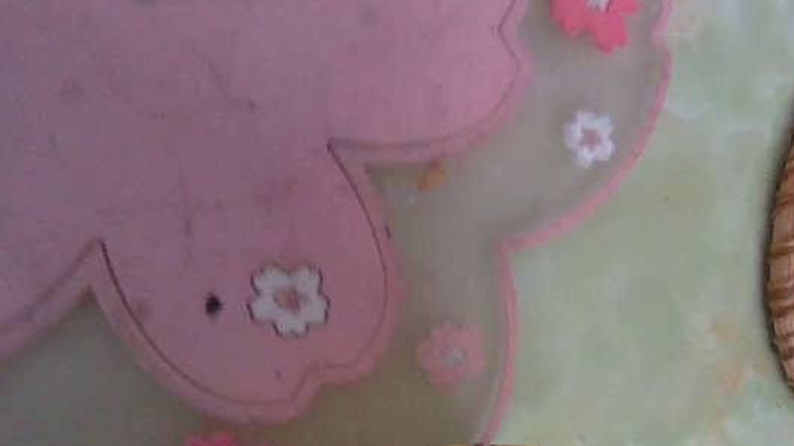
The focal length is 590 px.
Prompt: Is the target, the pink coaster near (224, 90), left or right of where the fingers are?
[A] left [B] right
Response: A

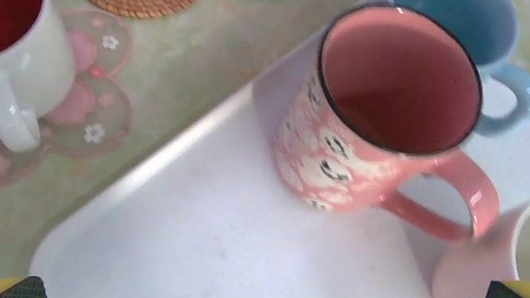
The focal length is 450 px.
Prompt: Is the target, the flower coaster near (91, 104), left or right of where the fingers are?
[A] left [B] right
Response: A

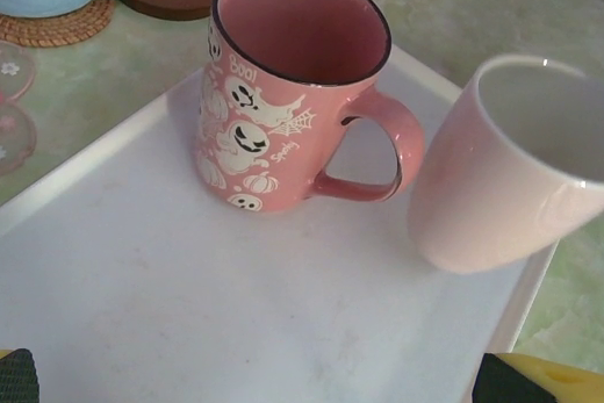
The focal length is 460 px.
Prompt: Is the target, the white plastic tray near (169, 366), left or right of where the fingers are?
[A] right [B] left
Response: B

